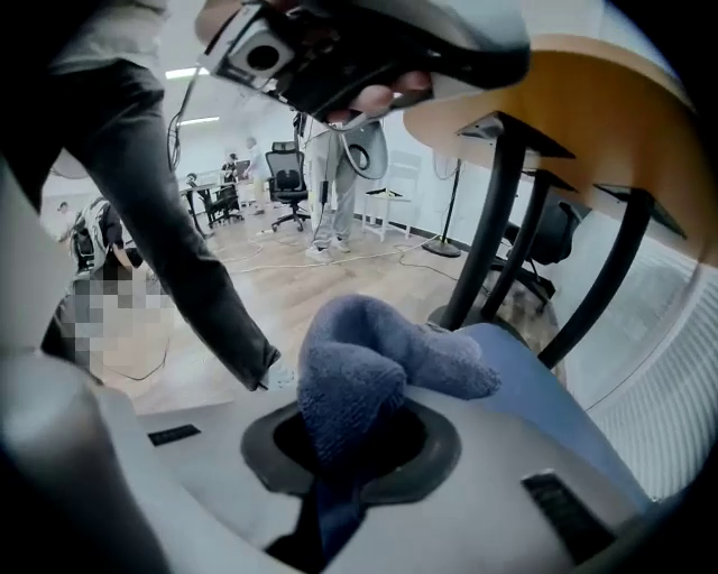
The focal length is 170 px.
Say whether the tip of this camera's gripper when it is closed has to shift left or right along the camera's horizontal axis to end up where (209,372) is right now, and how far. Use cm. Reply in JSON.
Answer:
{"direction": "left", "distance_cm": 54.6}

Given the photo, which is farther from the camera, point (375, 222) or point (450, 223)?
point (375, 222)

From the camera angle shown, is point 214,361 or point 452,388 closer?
point 452,388

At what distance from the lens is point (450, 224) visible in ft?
5.22

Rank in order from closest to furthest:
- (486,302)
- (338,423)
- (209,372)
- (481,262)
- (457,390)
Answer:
(338,423)
(457,390)
(481,262)
(209,372)
(486,302)

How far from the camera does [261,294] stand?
0.85 metres

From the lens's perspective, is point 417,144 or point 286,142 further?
point 286,142

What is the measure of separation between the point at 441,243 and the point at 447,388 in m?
1.77

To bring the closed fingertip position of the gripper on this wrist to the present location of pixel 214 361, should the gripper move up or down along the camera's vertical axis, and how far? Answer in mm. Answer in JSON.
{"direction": "down", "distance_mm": 214}

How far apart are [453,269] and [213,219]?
3.59 m

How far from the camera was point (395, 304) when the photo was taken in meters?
0.87

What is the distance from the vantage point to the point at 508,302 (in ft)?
3.02

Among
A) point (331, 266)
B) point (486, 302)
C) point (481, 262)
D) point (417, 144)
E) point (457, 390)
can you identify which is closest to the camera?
point (457, 390)

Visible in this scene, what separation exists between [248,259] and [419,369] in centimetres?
144.4

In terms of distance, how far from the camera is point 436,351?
100 millimetres

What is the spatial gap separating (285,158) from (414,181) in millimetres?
1592

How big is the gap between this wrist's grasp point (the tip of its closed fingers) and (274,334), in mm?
661

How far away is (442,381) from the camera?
0.307 ft

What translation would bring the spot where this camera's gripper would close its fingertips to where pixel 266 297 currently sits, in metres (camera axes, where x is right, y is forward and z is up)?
(-0.489, 0.729, 0.024)

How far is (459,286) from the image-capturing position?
1.577 ft

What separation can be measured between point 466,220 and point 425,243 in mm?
514

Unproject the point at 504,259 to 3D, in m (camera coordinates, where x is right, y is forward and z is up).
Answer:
(1.376, 1.306, 0.311)

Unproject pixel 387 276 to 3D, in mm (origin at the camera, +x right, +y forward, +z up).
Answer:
(182, 1081, 102)

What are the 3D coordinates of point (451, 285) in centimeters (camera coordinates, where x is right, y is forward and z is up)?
(62.0, 105.7, 4.6)

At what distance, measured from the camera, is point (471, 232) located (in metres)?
1.49

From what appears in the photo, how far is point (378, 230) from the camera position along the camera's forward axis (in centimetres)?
169.6

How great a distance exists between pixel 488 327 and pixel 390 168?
1666mm
